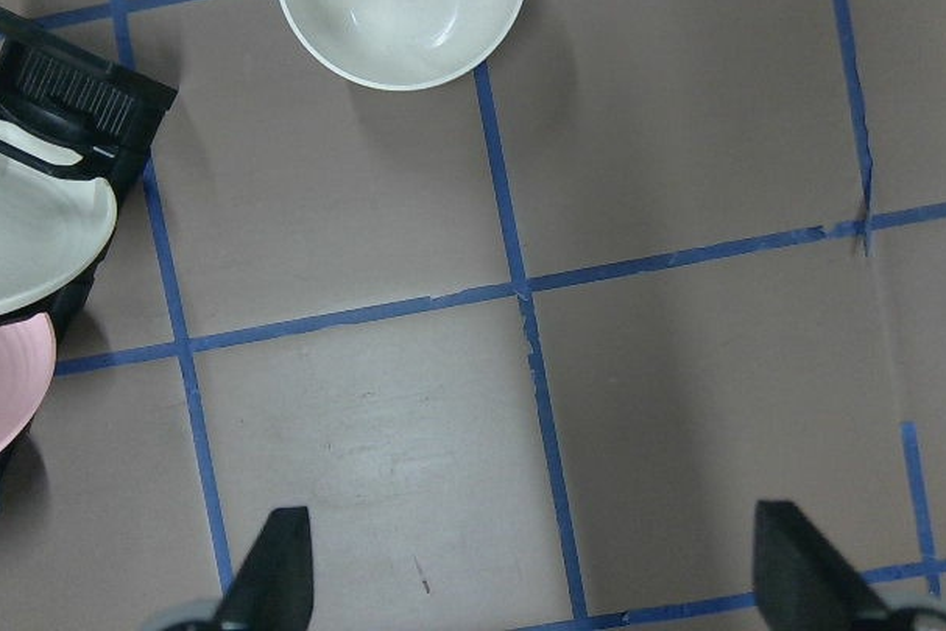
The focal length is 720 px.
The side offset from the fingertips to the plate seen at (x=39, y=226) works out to 11 in to the left.
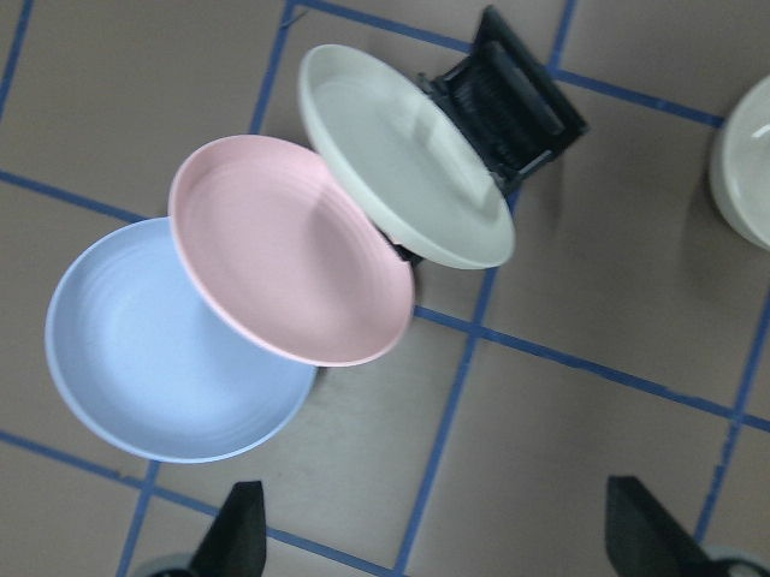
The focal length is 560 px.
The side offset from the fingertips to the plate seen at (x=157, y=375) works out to 8 in to the left.
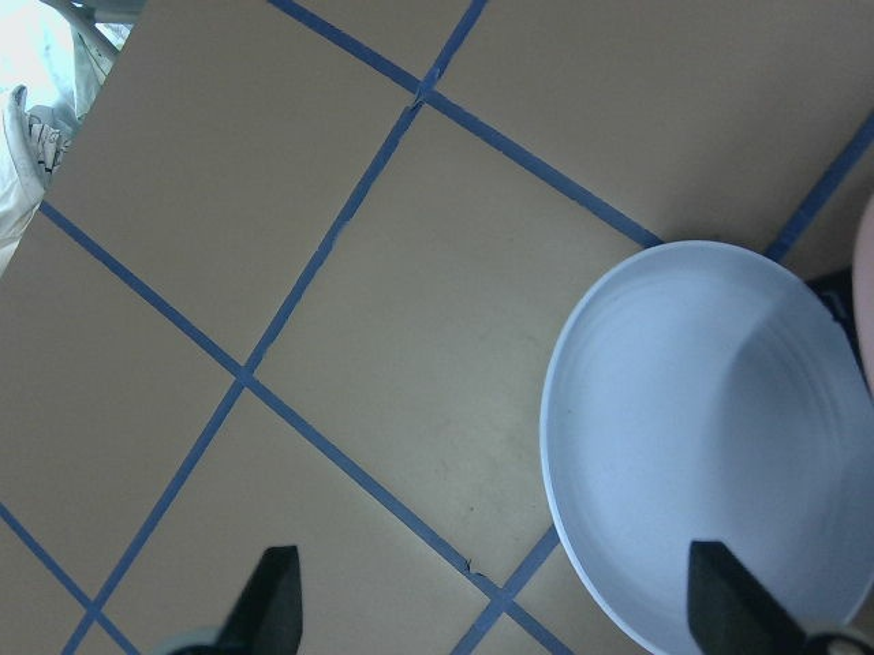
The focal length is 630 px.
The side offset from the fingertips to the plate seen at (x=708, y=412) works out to 5 in to the right.
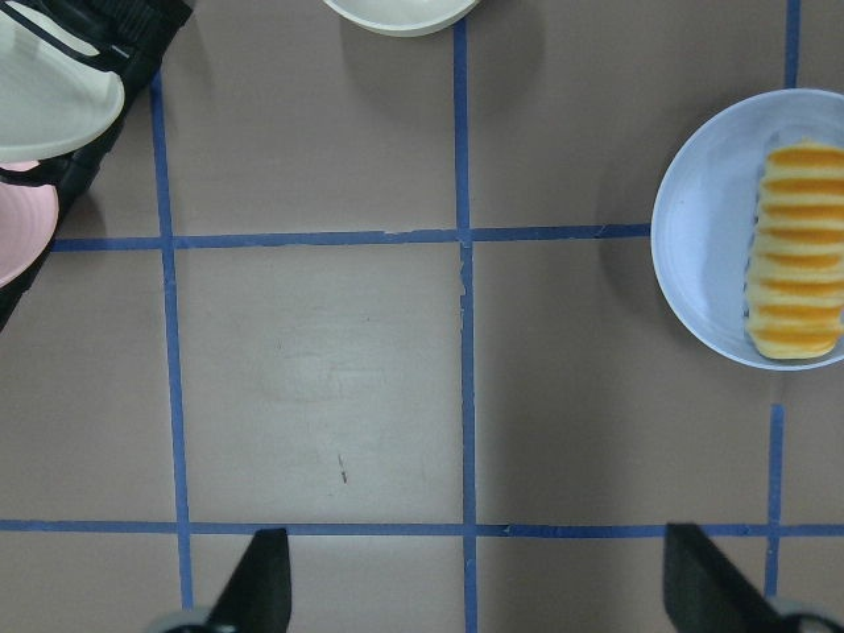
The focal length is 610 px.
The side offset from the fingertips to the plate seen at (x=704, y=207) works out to 8 in to the right.
